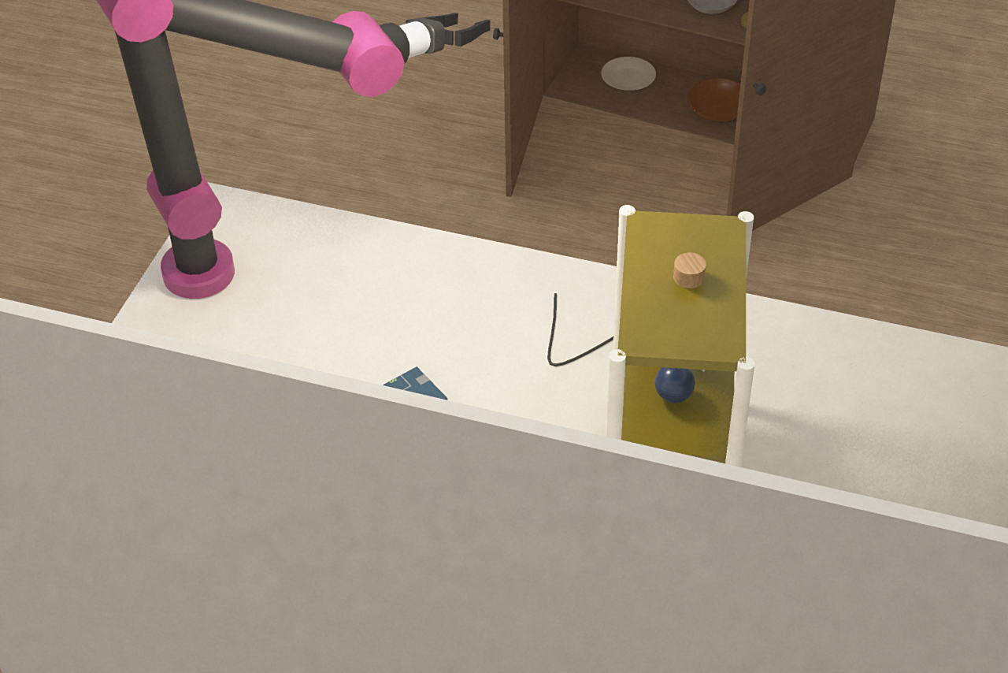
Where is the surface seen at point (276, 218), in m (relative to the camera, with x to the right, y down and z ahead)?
(-0.400, -0.207, 3.016)

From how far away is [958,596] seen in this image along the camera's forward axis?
1.889 meters

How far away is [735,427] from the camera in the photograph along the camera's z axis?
7.534ft

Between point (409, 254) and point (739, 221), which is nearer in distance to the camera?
point (739, 221)

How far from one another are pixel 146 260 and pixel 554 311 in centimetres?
163.8

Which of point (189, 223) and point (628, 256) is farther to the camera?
point (189, 223)

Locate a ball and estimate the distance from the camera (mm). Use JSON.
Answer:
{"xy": [675, 384], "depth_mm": 2388}

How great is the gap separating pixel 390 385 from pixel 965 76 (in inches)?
98.93

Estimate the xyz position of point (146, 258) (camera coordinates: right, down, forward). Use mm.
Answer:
(-867, -188, 4172)

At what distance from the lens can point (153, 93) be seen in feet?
8.493

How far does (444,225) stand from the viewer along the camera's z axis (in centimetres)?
423.9

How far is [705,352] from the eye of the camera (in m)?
2.234

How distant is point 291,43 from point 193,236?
397 millimetres

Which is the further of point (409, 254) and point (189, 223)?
point (409, 254)

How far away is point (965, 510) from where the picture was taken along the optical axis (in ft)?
8.368

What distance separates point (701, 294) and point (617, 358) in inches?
6.52

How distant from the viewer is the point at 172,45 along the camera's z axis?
476.5 centimetres

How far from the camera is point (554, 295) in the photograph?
2.870 m
